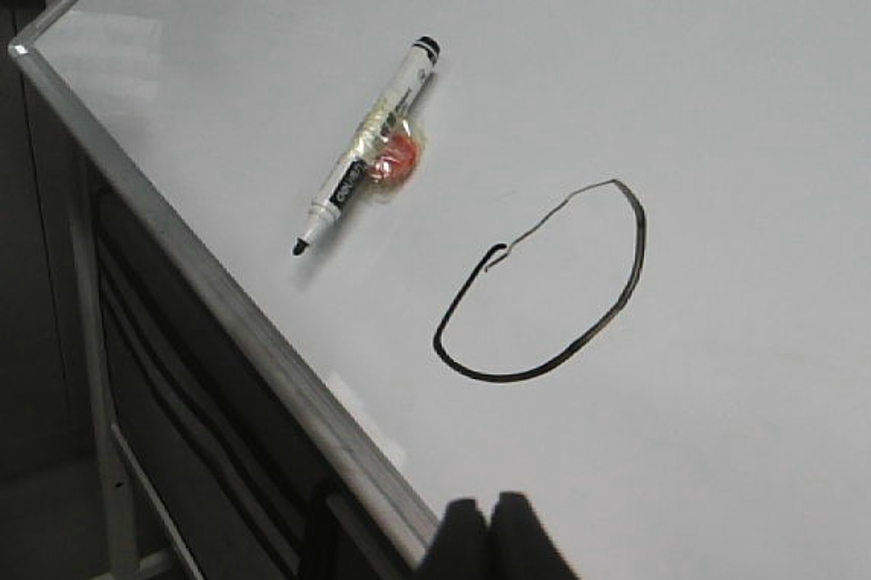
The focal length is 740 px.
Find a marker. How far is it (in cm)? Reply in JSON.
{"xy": [332, 197], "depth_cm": 36.6}
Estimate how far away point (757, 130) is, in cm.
32.4
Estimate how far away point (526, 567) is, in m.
0.090
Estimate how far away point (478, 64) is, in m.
0.399
